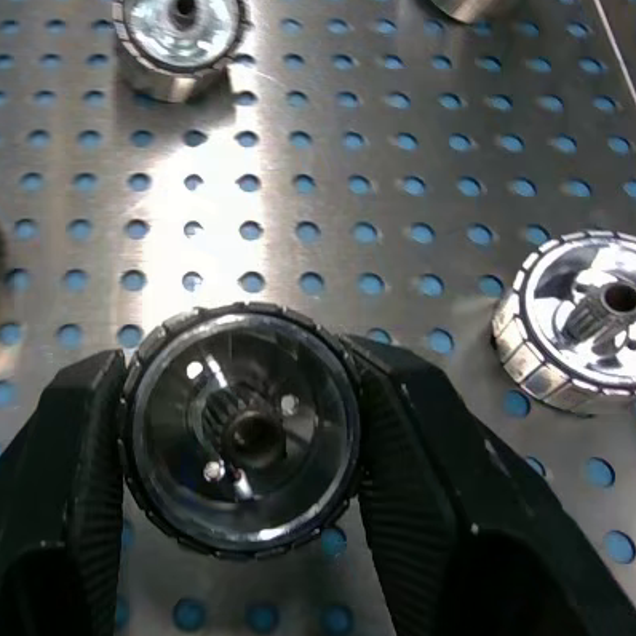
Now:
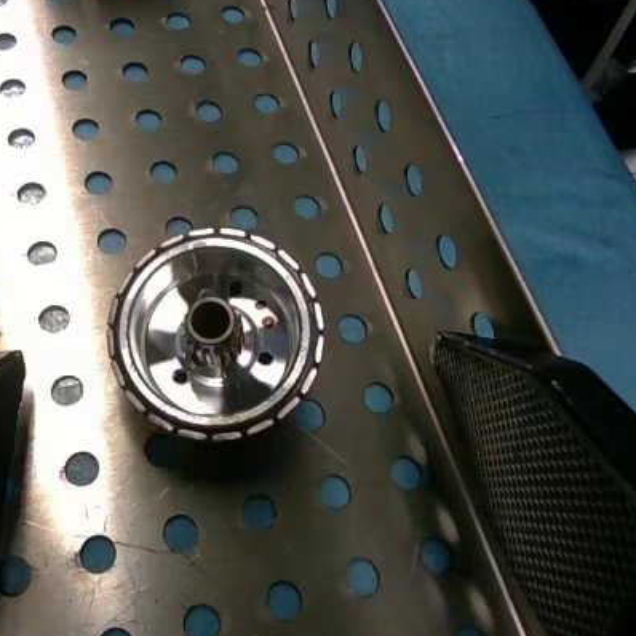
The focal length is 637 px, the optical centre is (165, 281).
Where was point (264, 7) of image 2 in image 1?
[621, 63]
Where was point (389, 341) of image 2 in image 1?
out of view
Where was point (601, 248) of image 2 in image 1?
out of view
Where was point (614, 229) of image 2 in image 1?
out of view
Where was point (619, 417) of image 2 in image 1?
on the gripper
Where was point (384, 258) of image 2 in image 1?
out of view
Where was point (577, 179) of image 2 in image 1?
out of view
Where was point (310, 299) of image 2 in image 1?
out of view
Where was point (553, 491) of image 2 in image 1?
on the gripper
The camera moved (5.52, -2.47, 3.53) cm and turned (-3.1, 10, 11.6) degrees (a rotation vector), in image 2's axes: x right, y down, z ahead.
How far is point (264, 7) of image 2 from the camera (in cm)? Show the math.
Match in image 1: (621, 63)
Lens distortion: too large to triangulate
Depth by eye ≈ 15.6 cm
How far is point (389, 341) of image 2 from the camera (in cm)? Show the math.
Match in image 1: out of view, so can't triangulate
Depth by eye ≈ 12.0 cm
